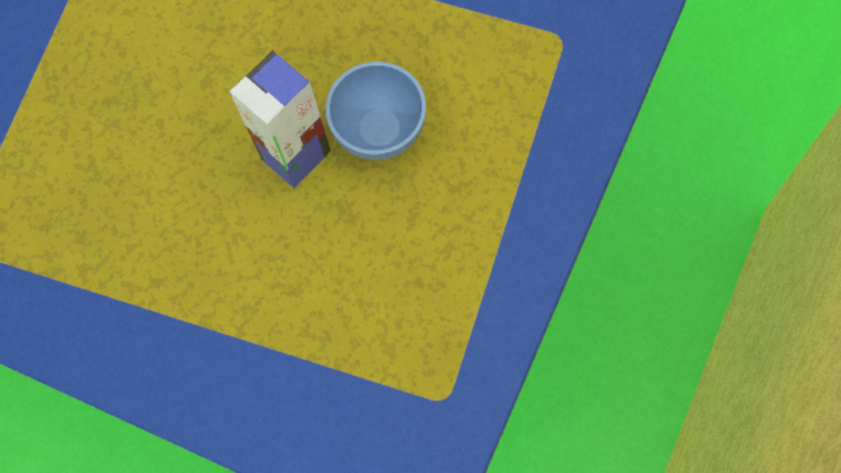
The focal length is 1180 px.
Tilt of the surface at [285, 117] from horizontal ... 90 degrees
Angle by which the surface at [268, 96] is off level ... 0 degrees
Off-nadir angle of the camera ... 18 degrees
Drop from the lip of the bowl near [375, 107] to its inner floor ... 4.8 cm
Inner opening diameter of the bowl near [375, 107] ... 8.6 cm
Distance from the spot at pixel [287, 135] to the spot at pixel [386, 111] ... 14.7 cm
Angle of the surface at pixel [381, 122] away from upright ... 90 degrees
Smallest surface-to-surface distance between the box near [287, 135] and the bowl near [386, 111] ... 0.5 cm
